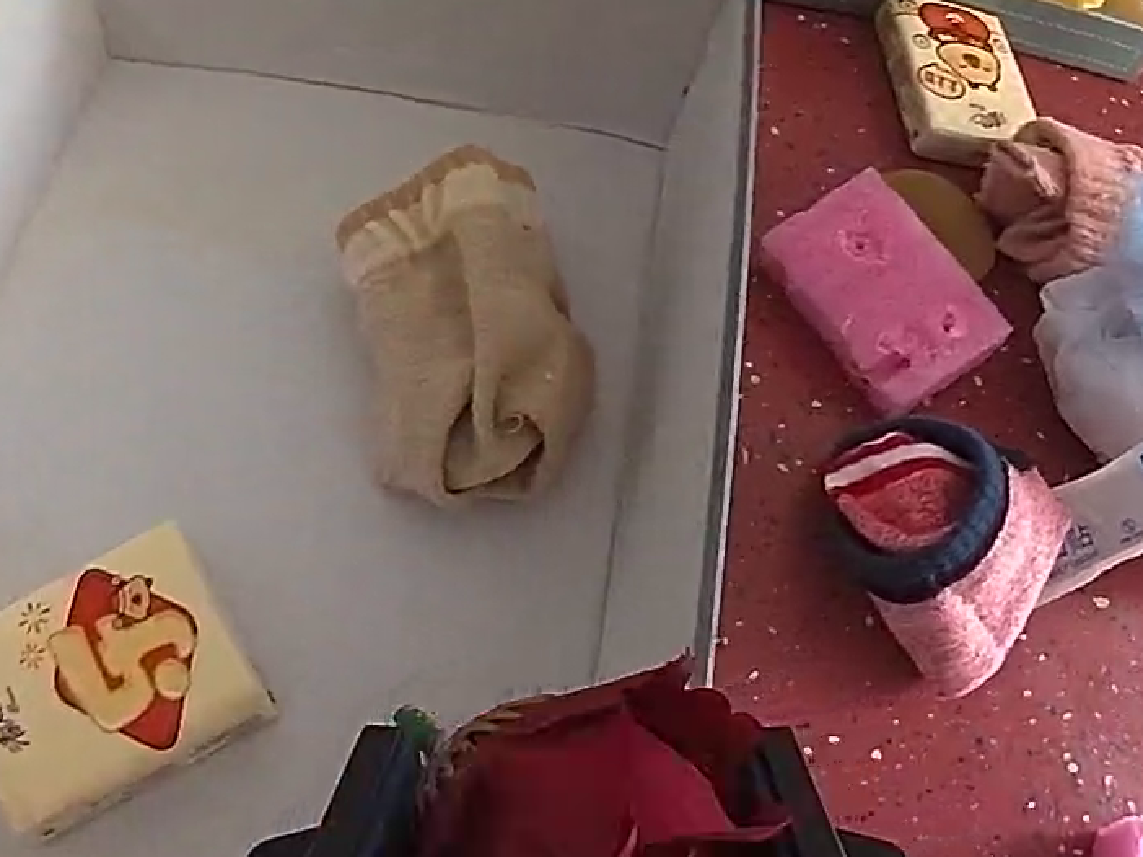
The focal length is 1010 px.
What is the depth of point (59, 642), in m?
0.219
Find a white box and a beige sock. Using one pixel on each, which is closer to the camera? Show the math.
White box: pixel (228, 69), depth: about 31.0 cm
Beige sock: pixel (472, 346), depth: about 24.7 cm
Comparison: 24.7 < 31.0
Answer: beige sock
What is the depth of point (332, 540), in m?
0.264
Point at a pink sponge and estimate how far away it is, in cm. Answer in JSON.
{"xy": [880, 297], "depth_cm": 29.4}
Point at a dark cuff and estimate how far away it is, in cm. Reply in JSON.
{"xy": [945, 558], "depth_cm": 24.6}
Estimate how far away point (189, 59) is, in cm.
30.4
